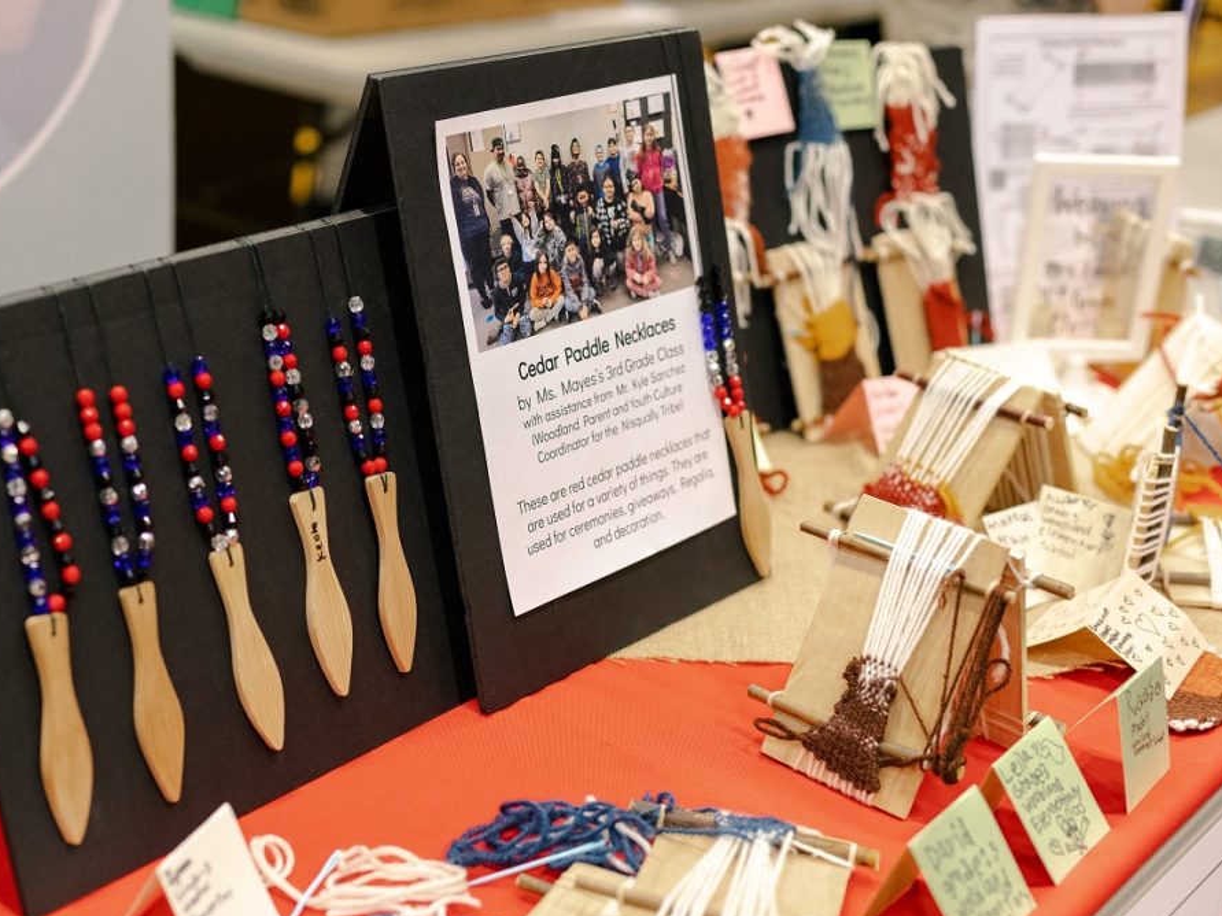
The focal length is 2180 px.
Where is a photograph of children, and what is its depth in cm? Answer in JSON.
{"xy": [568, 213], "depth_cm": 121.9}
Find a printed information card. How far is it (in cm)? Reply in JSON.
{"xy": [583, 333], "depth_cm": 122.9}
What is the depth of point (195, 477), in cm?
108.2
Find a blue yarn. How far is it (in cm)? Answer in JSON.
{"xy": [552, 834], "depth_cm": 107.5}
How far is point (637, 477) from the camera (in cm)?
126.3
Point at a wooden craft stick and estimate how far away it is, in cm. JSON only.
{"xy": [885, 549], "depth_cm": 115.3}
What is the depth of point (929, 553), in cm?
114.0
